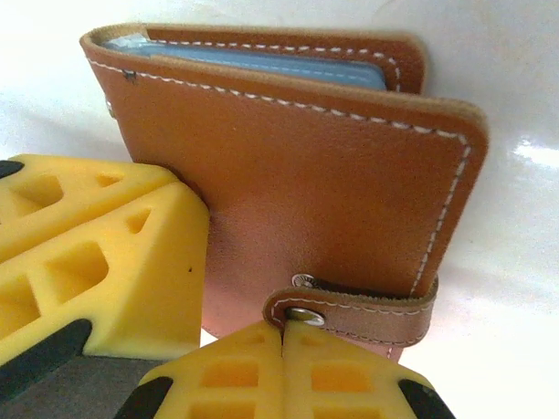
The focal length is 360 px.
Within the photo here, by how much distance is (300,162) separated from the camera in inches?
2.48

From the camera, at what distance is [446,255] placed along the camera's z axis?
8.4 cm

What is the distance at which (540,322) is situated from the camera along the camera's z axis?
8.5 cm

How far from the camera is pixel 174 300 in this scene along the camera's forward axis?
0.073 metres

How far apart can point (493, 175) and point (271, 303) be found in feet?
0.173

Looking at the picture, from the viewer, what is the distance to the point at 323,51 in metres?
0.062

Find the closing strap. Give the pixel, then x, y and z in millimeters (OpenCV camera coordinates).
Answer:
[354,309], at (16, 21, 76)

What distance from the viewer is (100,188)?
3.14 inches

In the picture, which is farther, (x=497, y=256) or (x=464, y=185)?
(x=497, y=256)

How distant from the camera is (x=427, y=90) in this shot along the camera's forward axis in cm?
6.1

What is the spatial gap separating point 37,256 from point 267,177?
0.046 m

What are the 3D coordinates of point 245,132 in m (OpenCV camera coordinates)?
(-0.006, -0.014, 0.065)

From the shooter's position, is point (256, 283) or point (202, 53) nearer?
point (202, 53)

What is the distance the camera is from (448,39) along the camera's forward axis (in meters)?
0.055

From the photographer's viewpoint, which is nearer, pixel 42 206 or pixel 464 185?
pixel 464 185

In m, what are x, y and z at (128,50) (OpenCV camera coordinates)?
(-0.032, -0.034, 0.076)

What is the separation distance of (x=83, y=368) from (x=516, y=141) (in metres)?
0.080

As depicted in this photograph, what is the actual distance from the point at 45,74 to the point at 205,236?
0.241ft
